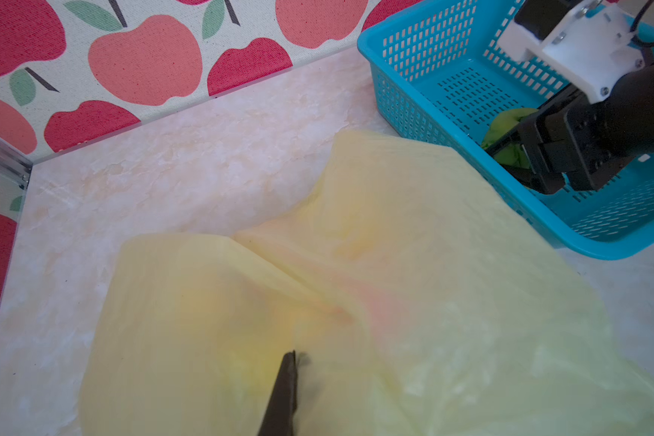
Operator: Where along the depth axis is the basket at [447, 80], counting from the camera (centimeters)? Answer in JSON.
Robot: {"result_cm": 42.6}
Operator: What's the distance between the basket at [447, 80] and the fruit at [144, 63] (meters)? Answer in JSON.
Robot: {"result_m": 0.532}
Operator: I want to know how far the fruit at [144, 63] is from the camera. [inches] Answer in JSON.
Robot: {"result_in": 17.9}
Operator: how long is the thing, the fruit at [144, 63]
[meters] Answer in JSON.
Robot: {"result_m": 0.187}
